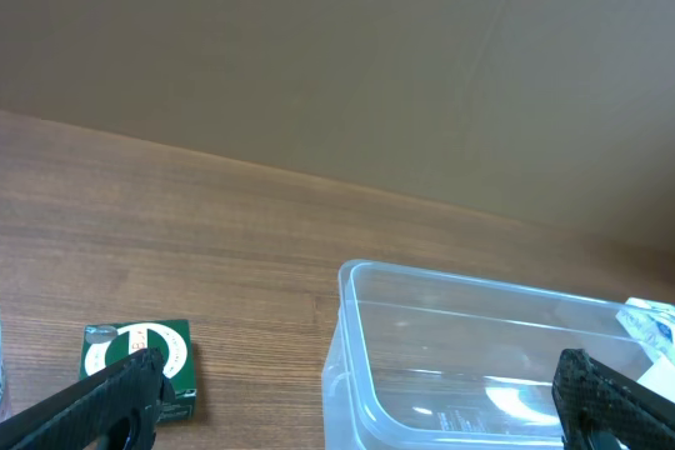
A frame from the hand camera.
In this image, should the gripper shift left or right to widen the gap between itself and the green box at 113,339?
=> right
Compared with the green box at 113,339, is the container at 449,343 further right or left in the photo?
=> right
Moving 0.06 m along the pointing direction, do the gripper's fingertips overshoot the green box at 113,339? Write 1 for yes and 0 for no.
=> 0
